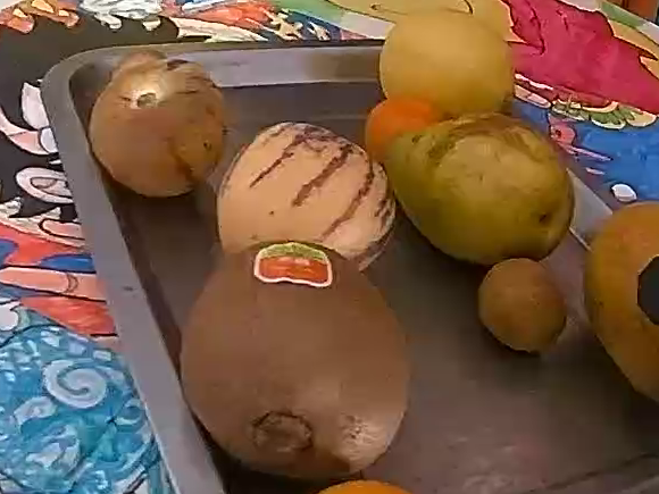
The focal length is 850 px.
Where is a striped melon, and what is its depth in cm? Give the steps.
Location: (306, 209)
Edges: (220, 182), (394, 203)
Apparent size = sqrt((394 - 220)^2 + (203 - 182)^2) = 175 px
Real size ≈ 5.2 cm
Depth = focal length * real size / apparent size = 850 * 5.2 / 175 = 25.3 cm
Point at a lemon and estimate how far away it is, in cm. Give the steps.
Location: (445, 63)
Edges: (378, 64), (512, 64)
Apparent size = 512 - 378 = 134 px
Real size ≈ 5.6 cm
Depth = focal length * real size / apparent size = 850 * 5.6 / 134 = 35.5 cm
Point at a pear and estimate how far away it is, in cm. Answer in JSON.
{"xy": [482, 184], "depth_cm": 26.2}
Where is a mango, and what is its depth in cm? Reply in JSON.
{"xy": [637, 349], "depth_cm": 24.0}
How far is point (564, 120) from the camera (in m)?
0.384
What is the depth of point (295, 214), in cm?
23.4
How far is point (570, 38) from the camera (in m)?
0.516
